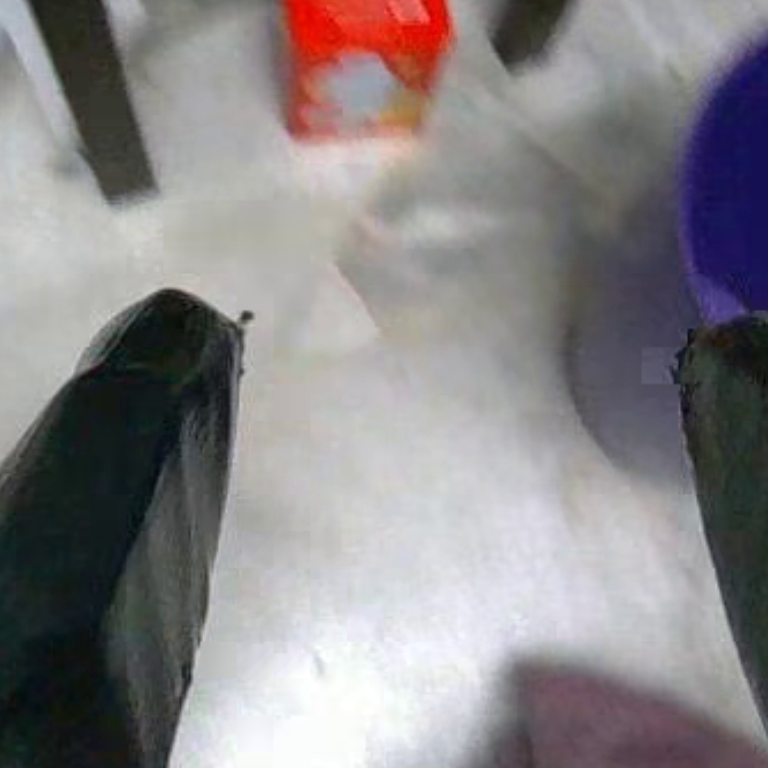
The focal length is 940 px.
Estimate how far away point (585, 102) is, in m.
0.786
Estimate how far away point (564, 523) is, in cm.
68.6
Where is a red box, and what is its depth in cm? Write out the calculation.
Location: (366, 10)
Edge pixels: (285, 26), (448, 17)
Size in the image = sqrt((448 - 285)^2 + (26 - 17)^2) = 163 px
Actual size ≈ 11.3 cm
Depth = focal length * actual size / size in the image = 940 * 11.3 / 163 = 65.2 cm
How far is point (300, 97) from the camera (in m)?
0.681
